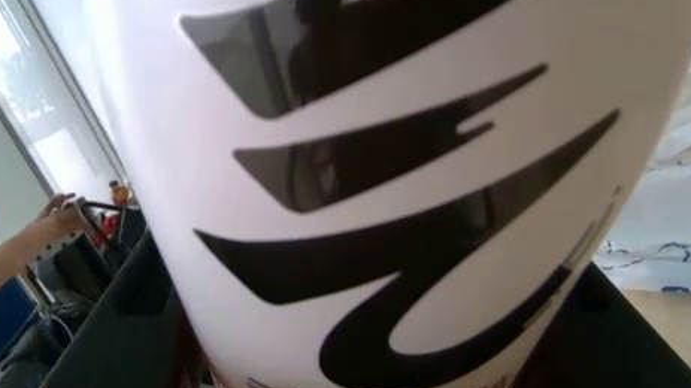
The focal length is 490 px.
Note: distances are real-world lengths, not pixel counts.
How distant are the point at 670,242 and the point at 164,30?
13.16 inches

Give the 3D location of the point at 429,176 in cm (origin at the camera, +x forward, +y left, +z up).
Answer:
(5.1, -0.8, 0.2)

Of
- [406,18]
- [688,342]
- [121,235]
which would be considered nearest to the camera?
[406,18]

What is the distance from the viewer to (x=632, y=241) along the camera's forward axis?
31.1 centimetres

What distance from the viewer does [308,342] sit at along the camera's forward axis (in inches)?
2.56

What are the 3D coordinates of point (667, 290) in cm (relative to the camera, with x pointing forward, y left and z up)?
(31.1, -19.5, -5.8)

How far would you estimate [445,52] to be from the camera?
1.75 inches

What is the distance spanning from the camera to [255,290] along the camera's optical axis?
6.1cm

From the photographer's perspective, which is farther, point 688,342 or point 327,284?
point 688,342

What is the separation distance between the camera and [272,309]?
0.205 ft

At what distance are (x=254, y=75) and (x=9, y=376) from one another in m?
0.496

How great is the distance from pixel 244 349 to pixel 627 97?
0.188ft

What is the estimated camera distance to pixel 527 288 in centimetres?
6.4

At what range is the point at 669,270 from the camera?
0.307 m

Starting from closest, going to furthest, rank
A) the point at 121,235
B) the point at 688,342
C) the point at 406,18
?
the point at 406,18, the point at 688,342, the point at 121,235

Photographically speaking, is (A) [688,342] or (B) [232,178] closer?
(B) [232,178]

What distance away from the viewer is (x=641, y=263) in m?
0.313

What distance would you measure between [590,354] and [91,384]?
7.2 centimetres

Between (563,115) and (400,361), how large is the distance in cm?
3.8

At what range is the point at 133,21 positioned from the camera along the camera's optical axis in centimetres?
4.7

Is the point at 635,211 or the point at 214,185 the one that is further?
the point at 635,211

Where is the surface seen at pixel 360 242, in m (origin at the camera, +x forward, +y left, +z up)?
(0.055, -0.002, -0.005)

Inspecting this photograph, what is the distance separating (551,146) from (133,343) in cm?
6.4
